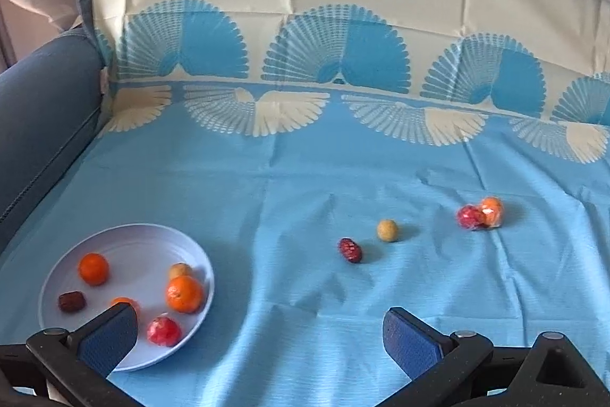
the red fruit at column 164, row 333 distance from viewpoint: 35 cm
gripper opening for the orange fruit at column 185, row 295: 4 cm
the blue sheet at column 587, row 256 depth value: 39 cm
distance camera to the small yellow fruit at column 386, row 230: 45 cm
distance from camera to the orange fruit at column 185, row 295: 38 cm
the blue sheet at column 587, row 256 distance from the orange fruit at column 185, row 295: 50 cm
